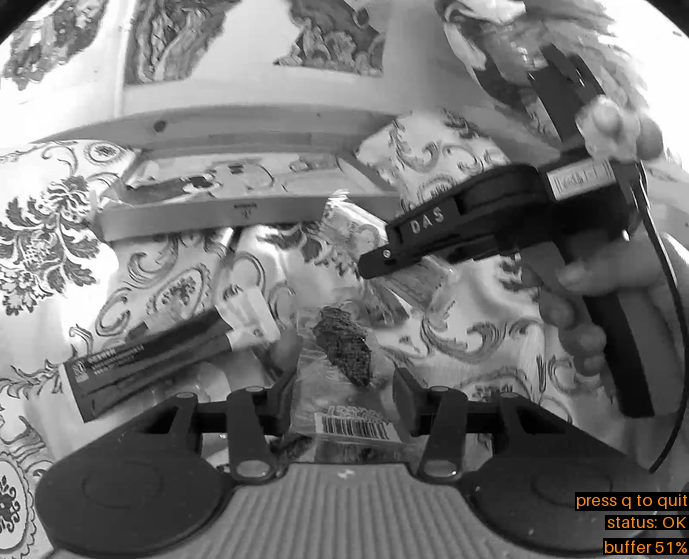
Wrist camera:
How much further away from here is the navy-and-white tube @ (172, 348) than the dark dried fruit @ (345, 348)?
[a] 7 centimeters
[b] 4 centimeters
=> b
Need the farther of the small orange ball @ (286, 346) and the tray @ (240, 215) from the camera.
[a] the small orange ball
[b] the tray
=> b
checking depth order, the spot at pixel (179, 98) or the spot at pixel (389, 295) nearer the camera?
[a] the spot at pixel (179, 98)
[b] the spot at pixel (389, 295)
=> b
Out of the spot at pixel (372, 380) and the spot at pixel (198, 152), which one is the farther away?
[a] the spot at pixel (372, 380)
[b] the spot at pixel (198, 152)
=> b
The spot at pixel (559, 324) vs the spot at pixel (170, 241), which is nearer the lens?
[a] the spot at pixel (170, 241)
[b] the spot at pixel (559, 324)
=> b
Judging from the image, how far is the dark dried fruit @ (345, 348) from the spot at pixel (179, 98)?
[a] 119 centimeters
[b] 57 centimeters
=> b
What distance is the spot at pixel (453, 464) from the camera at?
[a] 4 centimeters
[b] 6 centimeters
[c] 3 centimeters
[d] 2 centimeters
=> b
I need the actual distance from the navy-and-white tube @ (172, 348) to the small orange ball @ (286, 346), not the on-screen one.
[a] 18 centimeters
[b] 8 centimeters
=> b
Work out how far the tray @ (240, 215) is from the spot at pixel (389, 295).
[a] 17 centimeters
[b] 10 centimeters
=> a
